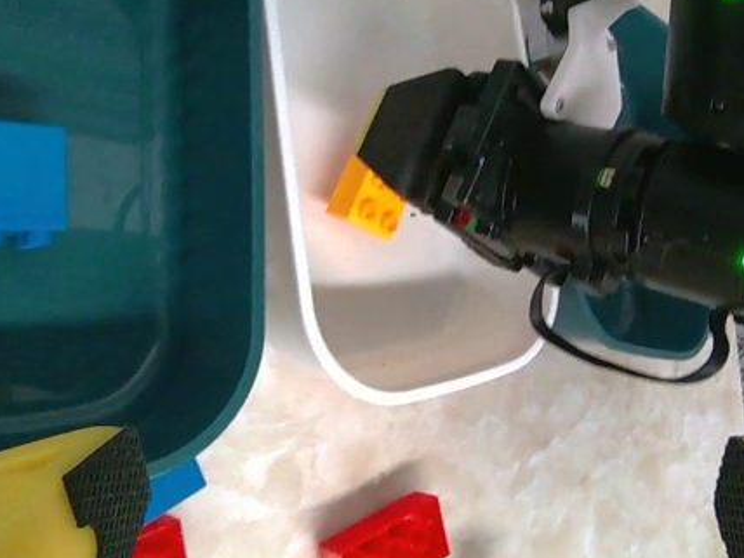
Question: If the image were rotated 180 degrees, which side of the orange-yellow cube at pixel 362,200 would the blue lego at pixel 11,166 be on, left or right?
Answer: right

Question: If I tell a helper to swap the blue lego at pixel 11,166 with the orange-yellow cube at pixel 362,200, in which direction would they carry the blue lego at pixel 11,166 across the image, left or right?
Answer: right

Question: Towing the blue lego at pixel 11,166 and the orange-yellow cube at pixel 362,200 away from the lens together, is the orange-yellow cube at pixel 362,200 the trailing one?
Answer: no

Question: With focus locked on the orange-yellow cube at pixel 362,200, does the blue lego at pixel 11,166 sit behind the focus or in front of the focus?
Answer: in front of the focus

